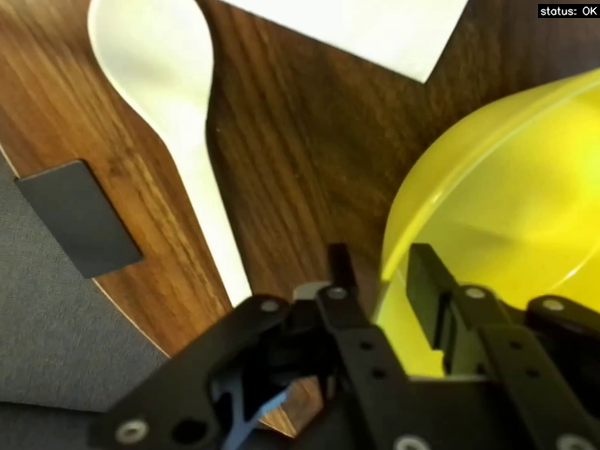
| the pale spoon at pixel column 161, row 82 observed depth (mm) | 157 |
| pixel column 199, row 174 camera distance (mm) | 174 |
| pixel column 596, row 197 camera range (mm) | 222 |
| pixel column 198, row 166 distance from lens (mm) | 172 |
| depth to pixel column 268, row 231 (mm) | 204 |
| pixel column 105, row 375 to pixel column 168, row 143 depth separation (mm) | 919 |
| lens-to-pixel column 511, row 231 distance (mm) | 228 |
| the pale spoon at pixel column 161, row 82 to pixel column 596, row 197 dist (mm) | 204 |
